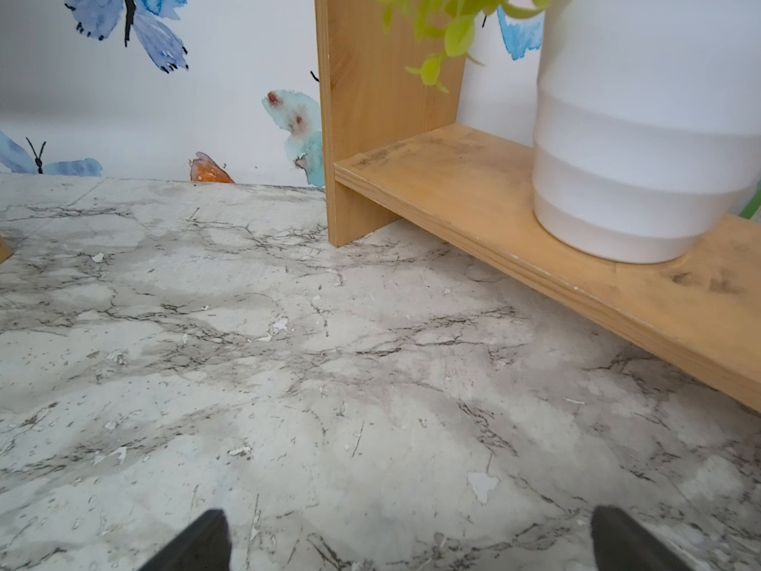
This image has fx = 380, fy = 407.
1. In the wrist camera image, what side-to-side and up-down translation aligns the tool tip with the white pot near (680, 129) (inches)? Answer in a sentence.
Translate 4.5 in right and 3.3 in up.
2. How deep is the white pot near (680, 129) relative to the fingertips, in the gripper's pointing direction (inches)? Tell me briefly.
4.4 in forward.
